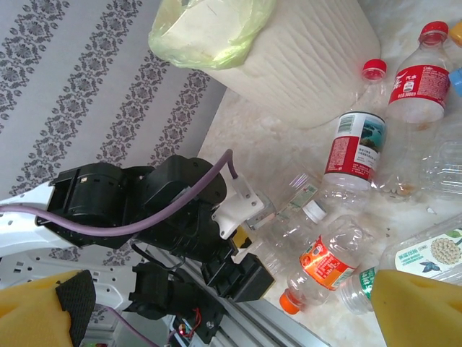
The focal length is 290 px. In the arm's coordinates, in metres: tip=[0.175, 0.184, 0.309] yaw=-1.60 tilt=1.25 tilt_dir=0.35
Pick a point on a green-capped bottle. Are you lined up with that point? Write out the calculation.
Green-capped bottle: pixel (426, 256)
Going straight down, the gripper lands: right of the image
Offset right in the image ≈ 0.003 m
Offset up in the image ≈ 0.068 m
Image right, in the arm's axes = (cos(yaw), sin(yaw)) = (cos(-1.60), sin(-1.60)) = (-0.029, -1.000)
Image up, in the arm's axes = (-sin(yaw), cos(yaw)) = (1.000, -0.029)
Move = offset right × image right + offset up × image up = 0.003 × (-0.029, -1.000) + 0.068 × (1.000, -0.029) = (0.068, -0.005) m
Goal = tip + move = (0.175, 0.184) + (0.068, -0.005) = (0.243, 0.179) m
Length of the move = √(0.068² + (-0.005)²) = 0.068 m
Lined up (within 0.02 m)? 0.068 ≥ 0.02, so no
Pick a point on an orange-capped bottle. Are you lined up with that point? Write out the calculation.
Orange-capped bottle: pixel (325, 264)
Going straight down, the gripper lands: right of the image
Offset right in the image ≈ -0.105 m
Offset up in the image ≈ 0.091 m
Image right, in the arm's axes = (cos(yaw), sin(yaw)) = (cos(-1.60), sin(-1.60)) = (-0.029, -1.000)
Image up, in the arm's axes = (-sin(yaw), cos(yaw)) = (1.000, -0.029)
Move = offset right × image right + offset up × image up = -0.105 × (-0.029, -1.000) + 0.091 × (1.000, -0.029) = (0.094, 0.102) m
Goal = tip + move = (0.175, 0.184) + (0.094, 0.102) = (0.269, 0.286) m
Length of the move = √(0.094² + 0.102²) = 0.139 m
Lined up (within 0.02 m)? 0.139 ≥ 0.02, so no
